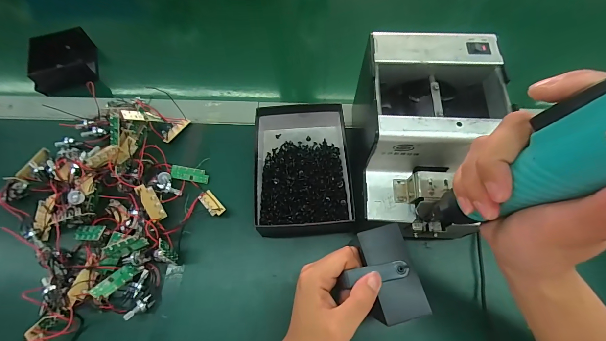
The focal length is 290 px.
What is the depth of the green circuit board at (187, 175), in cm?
38.0
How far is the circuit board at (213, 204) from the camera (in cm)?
36.2
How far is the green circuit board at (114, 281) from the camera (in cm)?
30.6
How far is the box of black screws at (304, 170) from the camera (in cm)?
36.8
